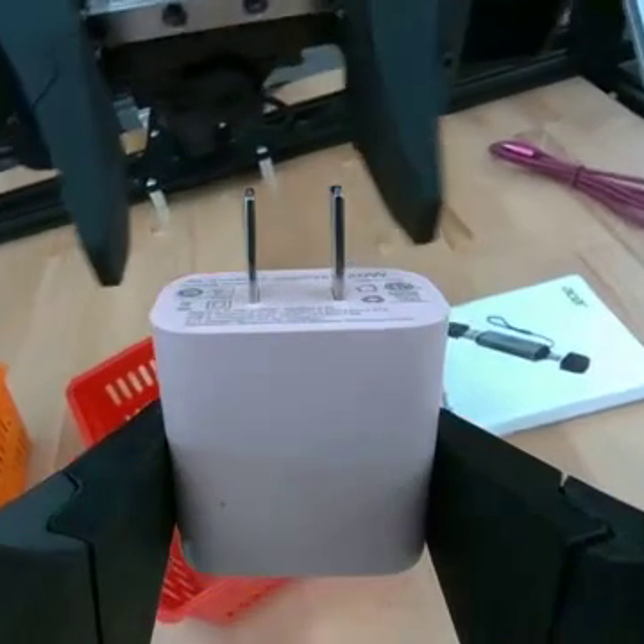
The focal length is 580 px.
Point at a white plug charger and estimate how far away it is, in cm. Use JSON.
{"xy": [303, 369], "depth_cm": 8.0}
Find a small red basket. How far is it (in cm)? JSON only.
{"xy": [111, 390], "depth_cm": 33.2}
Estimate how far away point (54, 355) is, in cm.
43.8
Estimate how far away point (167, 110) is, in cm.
17.3
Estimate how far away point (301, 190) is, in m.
0.51
